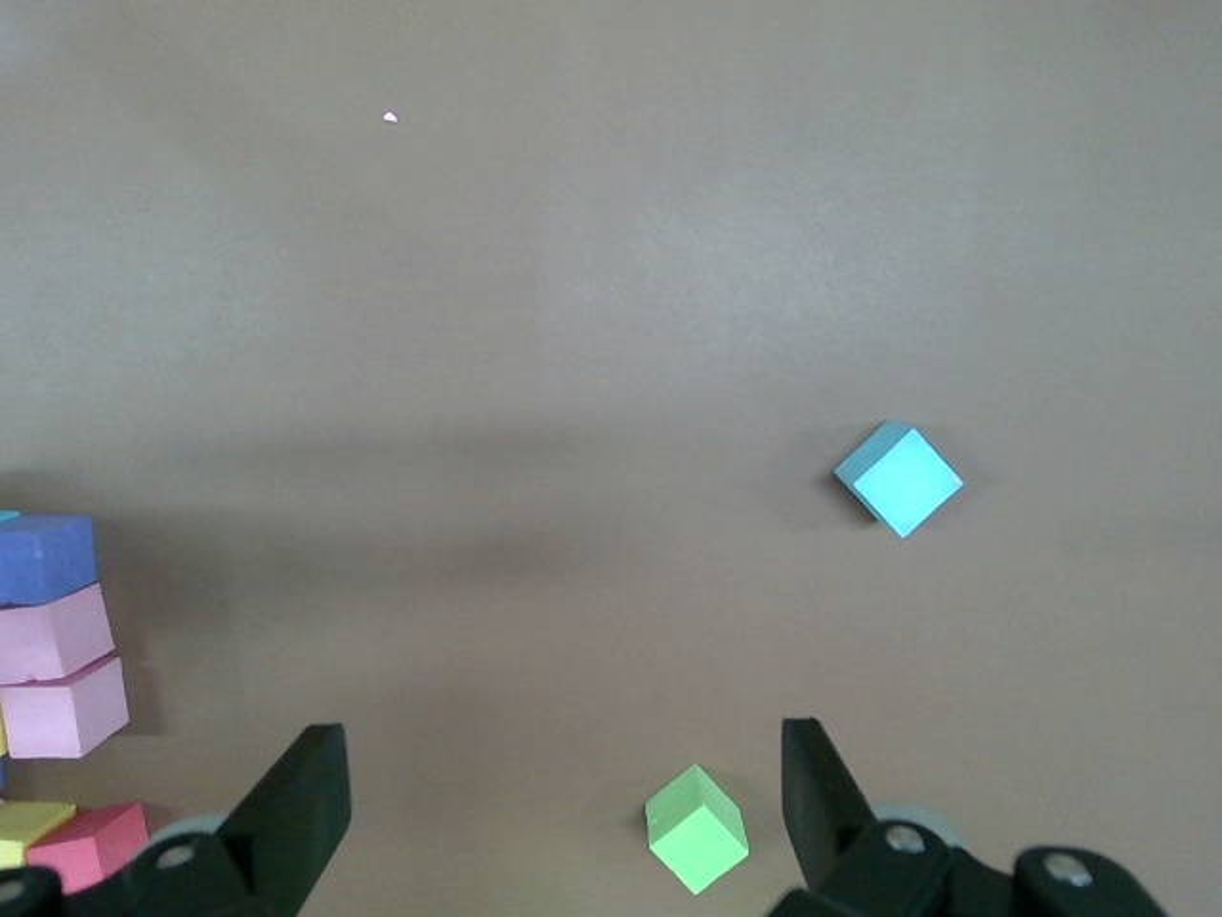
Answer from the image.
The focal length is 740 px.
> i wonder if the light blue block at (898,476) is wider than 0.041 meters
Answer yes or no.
Yes
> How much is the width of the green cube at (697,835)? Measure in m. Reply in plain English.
The span of the green cube at (697,835) from edge to edge is 0.081 meters.
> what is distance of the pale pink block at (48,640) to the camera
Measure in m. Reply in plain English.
The z-distance from the camera to the pale pink block at (48,640) is 0.586 meters.
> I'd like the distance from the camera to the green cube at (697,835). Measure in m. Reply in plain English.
The distance between the camera and the green cube at (697,835) comes out to 0.599 meters.
